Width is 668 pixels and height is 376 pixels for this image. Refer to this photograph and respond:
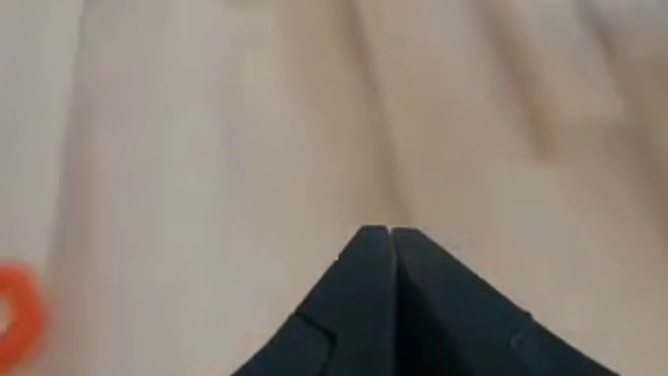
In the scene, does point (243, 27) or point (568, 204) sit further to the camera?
point (243, 27)

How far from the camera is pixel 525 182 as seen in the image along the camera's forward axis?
31.9cm

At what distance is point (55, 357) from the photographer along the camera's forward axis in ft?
0.773

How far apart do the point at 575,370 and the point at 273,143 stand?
0.247 m

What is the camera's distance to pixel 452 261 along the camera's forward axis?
0.093m

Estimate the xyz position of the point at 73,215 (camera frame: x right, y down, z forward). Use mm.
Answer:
(-98, 10, 266)

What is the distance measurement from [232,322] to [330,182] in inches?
2.96

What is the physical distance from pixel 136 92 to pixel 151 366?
0.123 m

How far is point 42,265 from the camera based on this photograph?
0.252 metres

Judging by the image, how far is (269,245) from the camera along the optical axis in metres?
0.275

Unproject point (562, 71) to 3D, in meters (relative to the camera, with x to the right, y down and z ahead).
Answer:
(0.121, -0.062, 0.372)

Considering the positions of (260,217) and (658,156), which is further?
(658,156)

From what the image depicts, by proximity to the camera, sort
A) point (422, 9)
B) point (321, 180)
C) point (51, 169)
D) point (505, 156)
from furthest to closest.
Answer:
point (422, 9) → point (505, 156) → point (321, 180) → point (51, 169)

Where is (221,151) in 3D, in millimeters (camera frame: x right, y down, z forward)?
(-47, -15, 297)

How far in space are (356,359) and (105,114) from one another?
0.254 m

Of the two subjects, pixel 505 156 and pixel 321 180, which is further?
pixel 505 156

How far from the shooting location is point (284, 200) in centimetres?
29.0

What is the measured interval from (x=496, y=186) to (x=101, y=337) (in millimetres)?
175

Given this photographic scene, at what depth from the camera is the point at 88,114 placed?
294 millimetres

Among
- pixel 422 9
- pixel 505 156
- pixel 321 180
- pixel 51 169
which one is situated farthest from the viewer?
pixel 422 9

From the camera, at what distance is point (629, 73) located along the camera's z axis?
38.1 centimetres

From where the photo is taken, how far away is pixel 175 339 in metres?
0.247

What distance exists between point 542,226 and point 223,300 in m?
0.140
